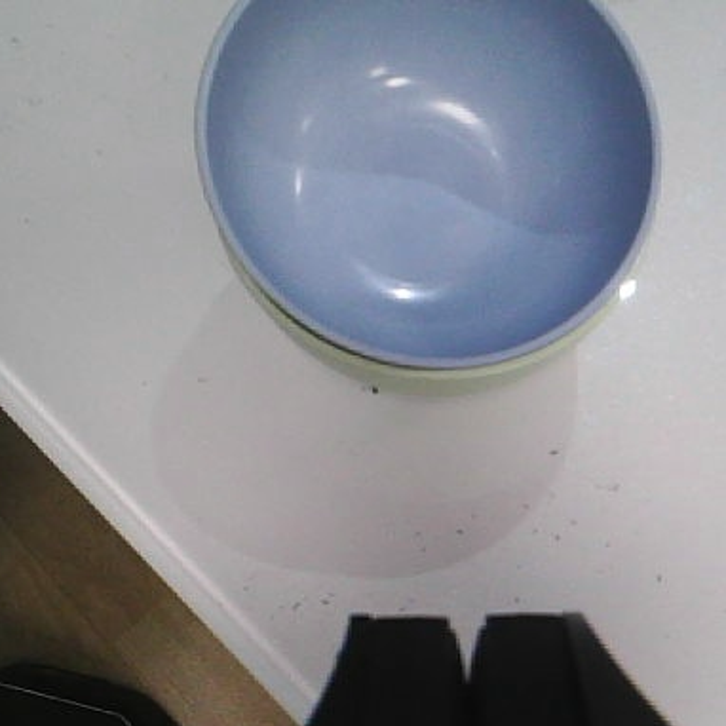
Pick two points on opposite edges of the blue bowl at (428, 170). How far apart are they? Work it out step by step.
Actual size ~ 13.2 cm
Edges: (204, 184), (656, 184)
Apparent size = 656 - 204 = 452 px
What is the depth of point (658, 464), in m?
0.319
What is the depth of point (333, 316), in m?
0.299
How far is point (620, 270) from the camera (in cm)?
27.5
